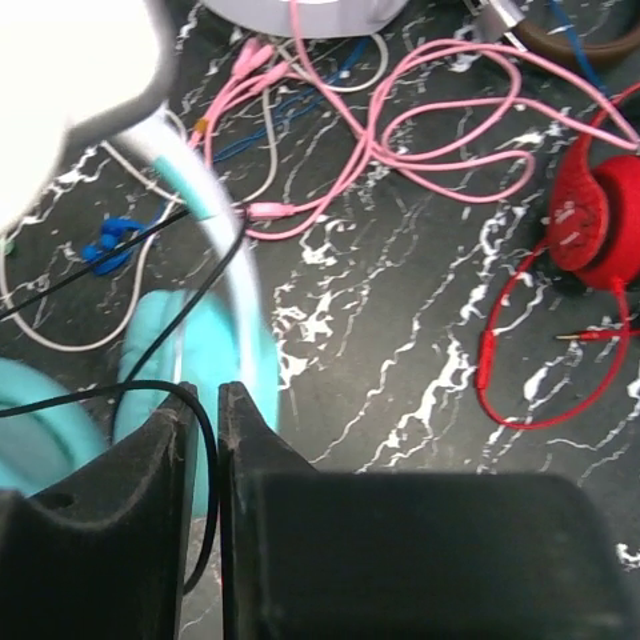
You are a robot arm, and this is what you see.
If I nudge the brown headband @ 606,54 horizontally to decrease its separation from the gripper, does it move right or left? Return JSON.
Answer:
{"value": "left"}
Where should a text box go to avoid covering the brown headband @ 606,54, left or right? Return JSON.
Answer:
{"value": "left"}
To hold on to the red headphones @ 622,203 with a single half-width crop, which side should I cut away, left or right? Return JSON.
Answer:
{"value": "left"}
